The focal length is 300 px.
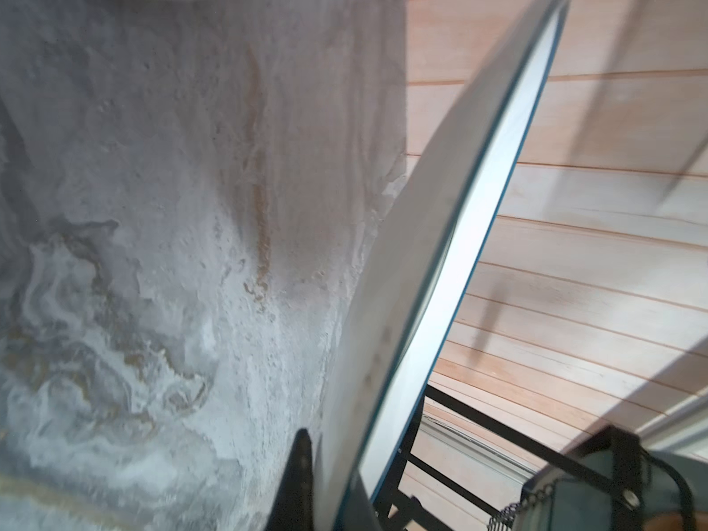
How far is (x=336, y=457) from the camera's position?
0.070 meters

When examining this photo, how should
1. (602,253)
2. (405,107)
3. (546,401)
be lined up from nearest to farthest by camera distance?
(405,107)
(602,253)
(546,401)

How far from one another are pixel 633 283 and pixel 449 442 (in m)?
0.662

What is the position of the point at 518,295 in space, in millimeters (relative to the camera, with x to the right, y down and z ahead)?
(226, 40, 446)

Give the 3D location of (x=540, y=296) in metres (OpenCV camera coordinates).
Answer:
(0.246, 0.039, 0.433)

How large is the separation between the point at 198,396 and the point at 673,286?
461mm

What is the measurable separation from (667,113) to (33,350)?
40.4 centimetres

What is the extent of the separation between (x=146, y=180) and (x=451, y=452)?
38.06 inches

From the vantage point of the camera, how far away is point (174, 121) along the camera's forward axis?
10.4 cm

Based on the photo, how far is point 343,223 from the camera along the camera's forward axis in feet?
0.795

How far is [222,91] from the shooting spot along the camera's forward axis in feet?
0.390

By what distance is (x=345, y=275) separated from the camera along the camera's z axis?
0.890 feet

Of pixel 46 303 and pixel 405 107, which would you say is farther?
pixel 405 107

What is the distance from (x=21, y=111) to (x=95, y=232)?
3.4 centimetres

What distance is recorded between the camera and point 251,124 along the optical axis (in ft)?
0.445

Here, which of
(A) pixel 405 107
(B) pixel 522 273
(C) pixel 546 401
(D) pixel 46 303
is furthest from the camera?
(C) pixel 546 401

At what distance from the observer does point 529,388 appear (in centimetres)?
58.7

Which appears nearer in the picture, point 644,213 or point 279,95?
point 279,95

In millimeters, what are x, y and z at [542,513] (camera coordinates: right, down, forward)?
(165, 206, 281)

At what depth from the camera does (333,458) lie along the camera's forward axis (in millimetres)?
70

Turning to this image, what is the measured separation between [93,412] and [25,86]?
101 mm

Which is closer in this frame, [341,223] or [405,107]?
[341,223]

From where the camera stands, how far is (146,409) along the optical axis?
120mm
